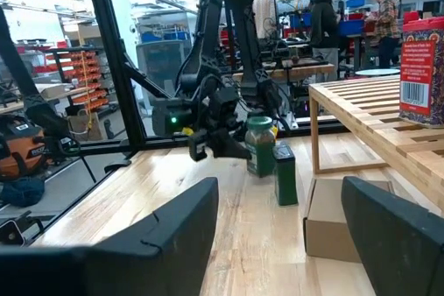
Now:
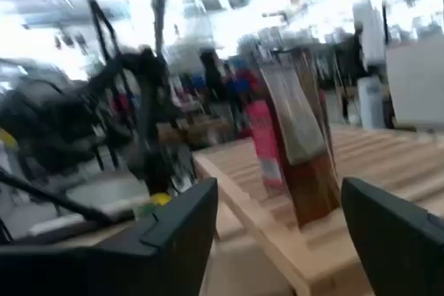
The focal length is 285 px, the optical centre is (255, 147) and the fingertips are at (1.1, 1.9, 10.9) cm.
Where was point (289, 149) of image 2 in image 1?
out of view
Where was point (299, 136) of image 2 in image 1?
out of view
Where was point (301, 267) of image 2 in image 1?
out of view
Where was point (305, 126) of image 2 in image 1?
out of view
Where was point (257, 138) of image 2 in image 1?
[405, 63]
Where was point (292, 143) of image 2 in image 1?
out of view
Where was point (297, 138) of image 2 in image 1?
out of view
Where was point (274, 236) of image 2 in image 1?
[419, 157]
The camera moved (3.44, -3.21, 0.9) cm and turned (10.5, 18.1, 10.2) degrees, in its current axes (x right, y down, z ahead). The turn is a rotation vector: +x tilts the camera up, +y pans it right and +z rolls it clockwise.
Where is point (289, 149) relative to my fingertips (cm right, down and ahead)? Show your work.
Same point in image 1: out of view, so can't triangulate
Depth by eye: about 18.7 cm
Right of the camera = (x - centre x) * depth / focal length = (289 - 255) * 18.7 / 285 = 2.2 cm
Down from the camera = (y - centre y) * depth / focal length = (149 - 147) * 18.7 / 285 = 0.1 cm
Offset = (right, down, depth) - fingertips = (2.2, 0.1, 18.7) - (1.1, 1.9, 10.9) = (1.1, -1.8, 7.8) cm
Would closing now pinch that exact spot? no
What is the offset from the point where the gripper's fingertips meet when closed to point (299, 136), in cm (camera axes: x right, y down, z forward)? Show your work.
Same point in image 1: out of view, so can't triangulate
Depth by eye: about 18.9 cm
Right of the camera = (x - centre x) * depth / focal length = (299 - 255) * 18.9 / 285 = 2.9 cm
Down from the camera = (y - centre y) * depth / focal length = (136 - 147) * 18.9 / 285 = -0.7 cm
Offset = (right, down, depth) - fingertips = (2.9, -0.7, 18.9) - (1.1, 1.9, 10.9) = (1.8, -2.6, 8.0) cm
Would closing now pinch that exact spot? no
